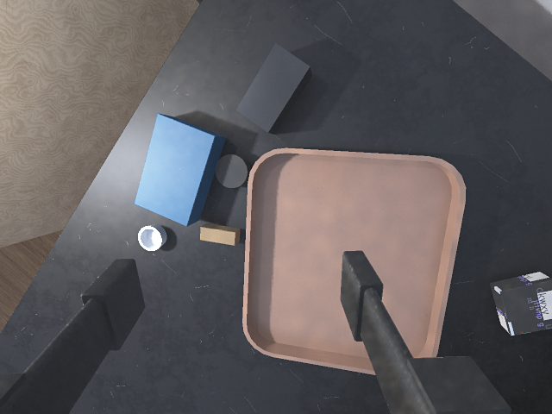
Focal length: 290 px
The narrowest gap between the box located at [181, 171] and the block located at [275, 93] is 4.3 cm.
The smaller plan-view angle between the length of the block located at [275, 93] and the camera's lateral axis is 56 degrees.
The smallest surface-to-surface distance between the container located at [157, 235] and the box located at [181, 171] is 3.3 cm.
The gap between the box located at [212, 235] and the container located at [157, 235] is 6.5 cm.
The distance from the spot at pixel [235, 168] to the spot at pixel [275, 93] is 11.4 cm.
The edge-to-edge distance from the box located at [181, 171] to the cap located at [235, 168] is 0.5 cm.
